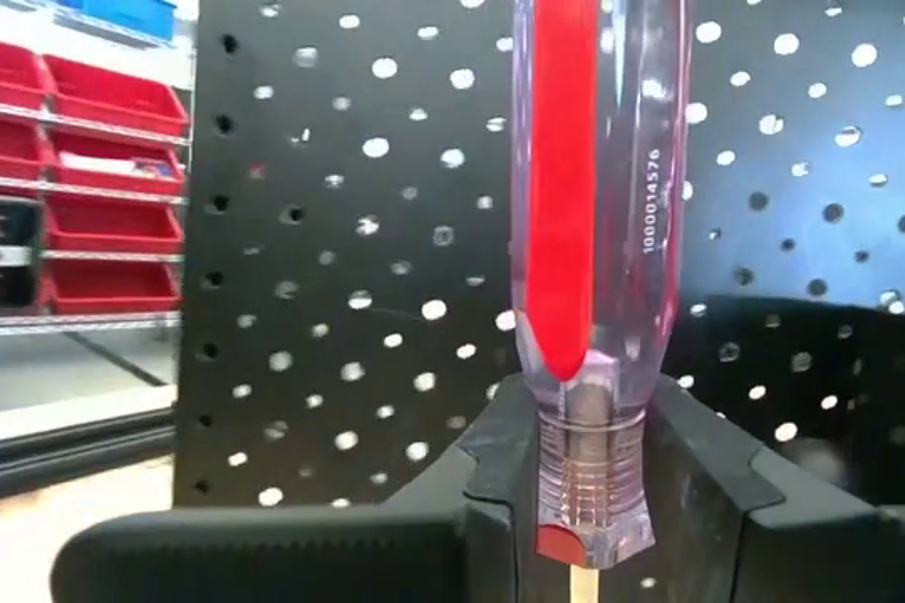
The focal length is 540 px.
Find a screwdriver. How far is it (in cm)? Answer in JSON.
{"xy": [602, 49], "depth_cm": 7.2}
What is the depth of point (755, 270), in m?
0.183
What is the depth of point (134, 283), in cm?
293.9
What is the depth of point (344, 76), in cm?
17.8
